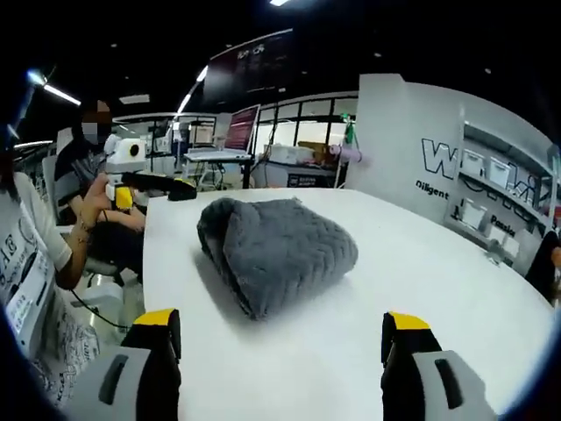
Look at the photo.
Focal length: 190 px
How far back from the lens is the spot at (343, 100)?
Approximately 119.1 inches

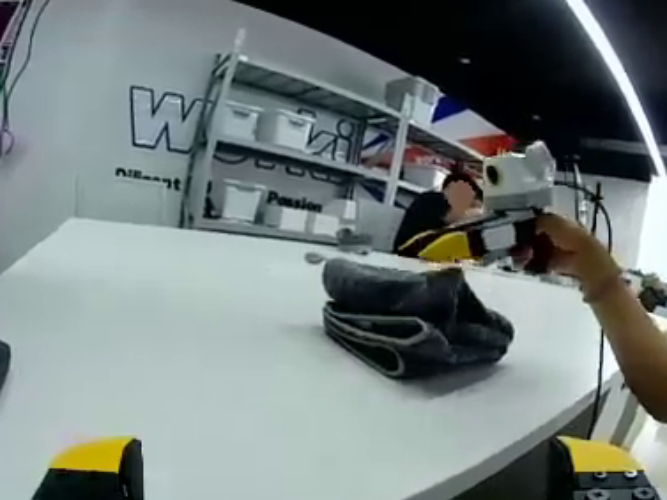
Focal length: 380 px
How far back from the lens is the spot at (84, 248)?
Approximately 23.0 inches

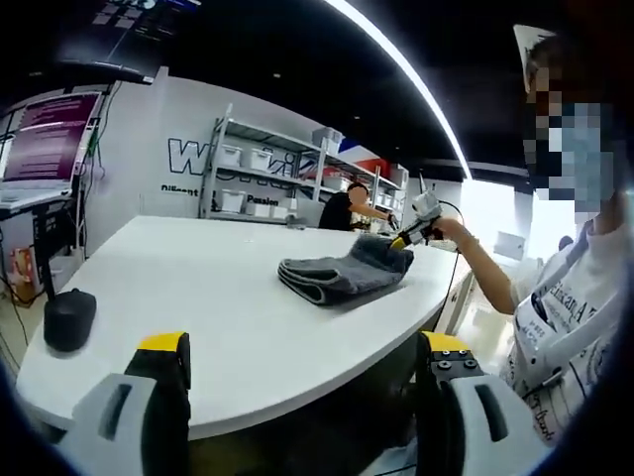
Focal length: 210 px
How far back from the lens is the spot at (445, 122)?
Approximately 89.3 inches

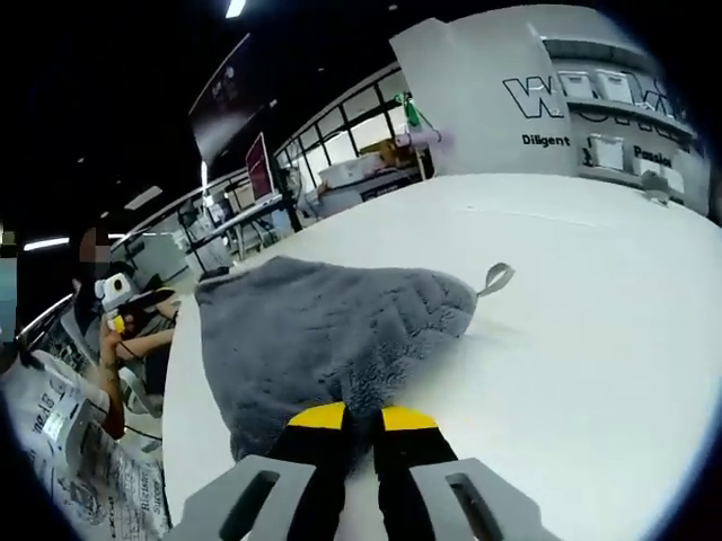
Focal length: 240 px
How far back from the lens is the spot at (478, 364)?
Approximately 5.4 inches

